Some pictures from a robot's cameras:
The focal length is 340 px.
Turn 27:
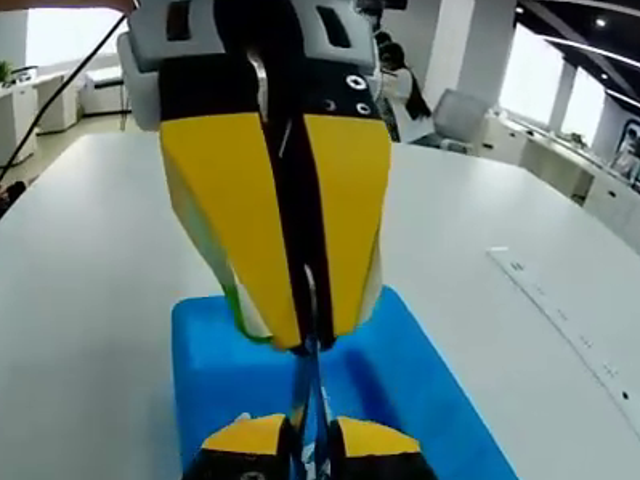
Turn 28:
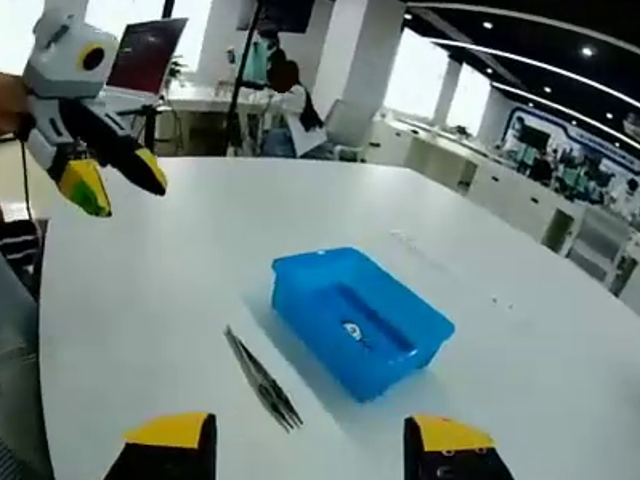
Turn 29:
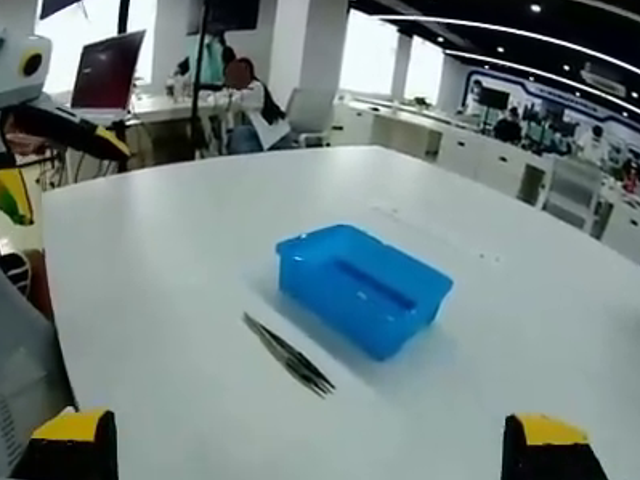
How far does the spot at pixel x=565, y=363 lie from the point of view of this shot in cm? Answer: 31.8 cm
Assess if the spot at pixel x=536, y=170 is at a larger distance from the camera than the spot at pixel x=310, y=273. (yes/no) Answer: Yes
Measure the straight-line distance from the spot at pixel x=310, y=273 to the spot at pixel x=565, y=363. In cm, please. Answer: 33.6 cm
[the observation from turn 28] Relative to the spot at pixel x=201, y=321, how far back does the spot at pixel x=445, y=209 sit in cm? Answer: 60.8 cm
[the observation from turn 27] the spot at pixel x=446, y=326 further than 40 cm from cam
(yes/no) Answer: No
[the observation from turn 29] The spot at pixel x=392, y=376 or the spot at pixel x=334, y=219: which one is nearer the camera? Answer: The spot at pixel x=392, y=376
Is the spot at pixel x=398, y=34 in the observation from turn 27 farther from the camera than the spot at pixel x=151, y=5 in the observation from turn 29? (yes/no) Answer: Yes
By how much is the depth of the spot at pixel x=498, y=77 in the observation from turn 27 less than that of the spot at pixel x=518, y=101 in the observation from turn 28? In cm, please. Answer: 169.3 cm
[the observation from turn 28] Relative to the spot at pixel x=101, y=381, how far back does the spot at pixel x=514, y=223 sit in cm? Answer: 219.5 cm
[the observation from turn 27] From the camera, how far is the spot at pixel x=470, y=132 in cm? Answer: 234.8 cm
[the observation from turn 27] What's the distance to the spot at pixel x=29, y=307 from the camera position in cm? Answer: 18.2 cm
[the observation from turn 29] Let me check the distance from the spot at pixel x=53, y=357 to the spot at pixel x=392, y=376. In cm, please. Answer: 33.8 cm
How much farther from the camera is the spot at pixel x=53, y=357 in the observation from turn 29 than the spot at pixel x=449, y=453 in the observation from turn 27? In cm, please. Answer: 11.7 cm
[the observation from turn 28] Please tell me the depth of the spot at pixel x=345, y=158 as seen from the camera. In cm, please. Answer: 267.4 cm
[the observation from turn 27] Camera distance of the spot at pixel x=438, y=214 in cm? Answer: 44.1 cm
